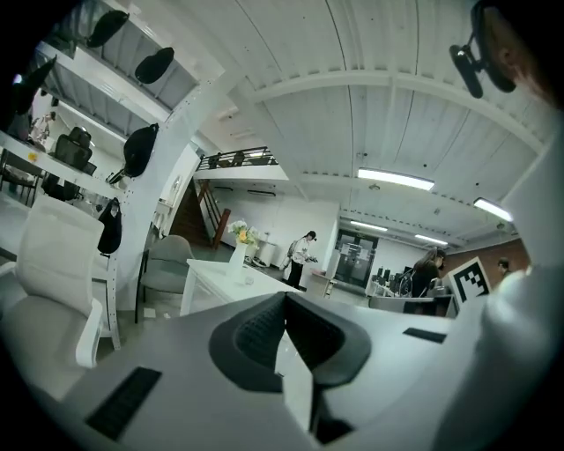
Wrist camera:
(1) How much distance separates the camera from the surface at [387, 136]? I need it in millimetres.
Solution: Around 1343 millimetres
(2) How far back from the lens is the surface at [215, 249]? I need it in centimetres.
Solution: Around 368 centimetres
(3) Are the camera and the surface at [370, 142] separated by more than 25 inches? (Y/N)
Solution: Y
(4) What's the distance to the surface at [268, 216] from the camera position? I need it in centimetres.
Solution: Around 470 centimetres
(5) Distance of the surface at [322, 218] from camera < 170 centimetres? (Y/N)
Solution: N
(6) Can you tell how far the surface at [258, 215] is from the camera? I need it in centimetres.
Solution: Around 487 centimetres
